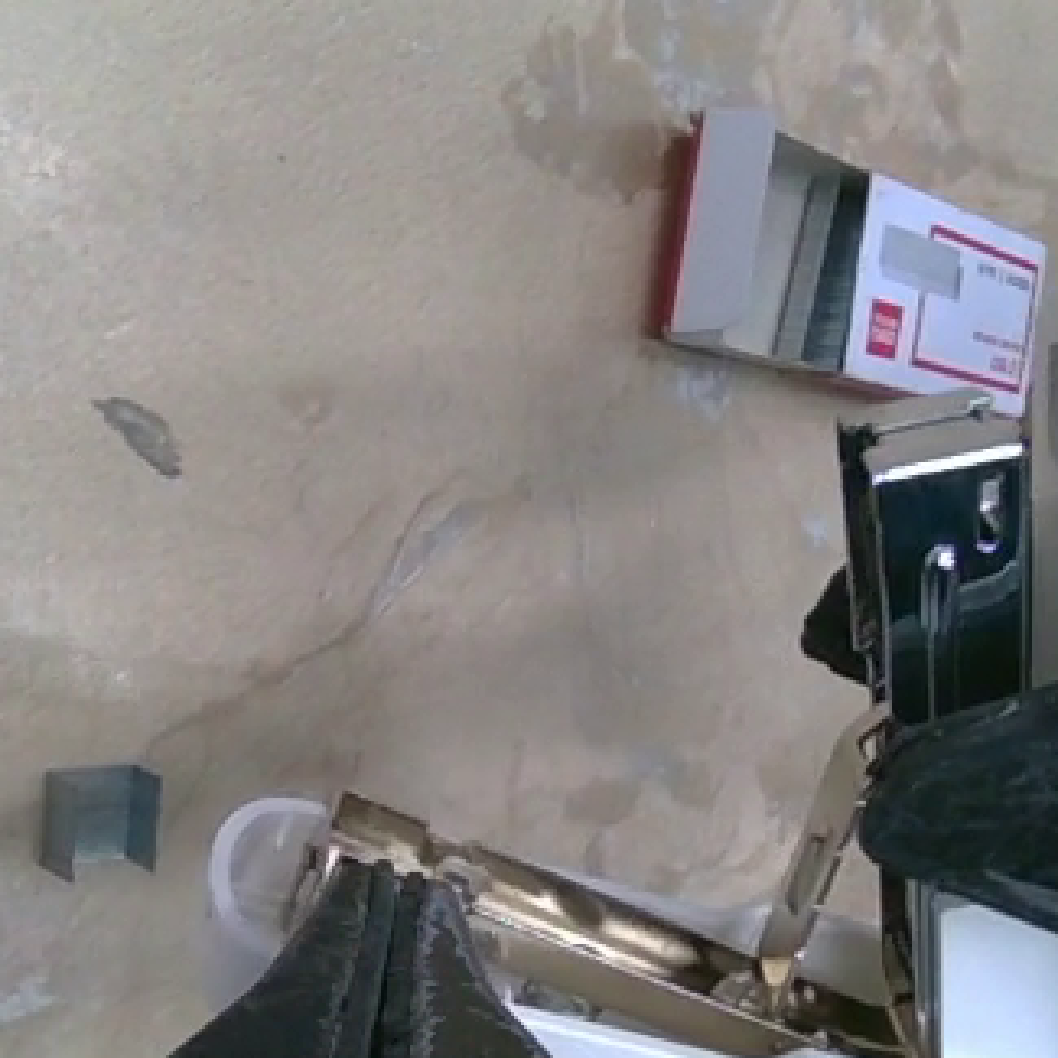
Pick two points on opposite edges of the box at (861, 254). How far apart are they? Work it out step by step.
True size ≈ 3.6 cm
Edges: (832, 374), (880, 178)
Size in the image = √((880 - 832)² + (374 - 178)²) = 202 px
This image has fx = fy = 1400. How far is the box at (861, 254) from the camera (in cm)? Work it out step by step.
Depth = focal length · true size / size in the image = 1400 · 3.6 / 202 = 25.0 cm
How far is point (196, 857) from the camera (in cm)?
20.1
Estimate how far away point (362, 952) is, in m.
0.116
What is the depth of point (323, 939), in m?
0.119
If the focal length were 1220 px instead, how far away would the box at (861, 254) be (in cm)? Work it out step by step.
Depth = focal length · true size / size in the image = 1220 · 3.6 / 202 = 21.7 cm
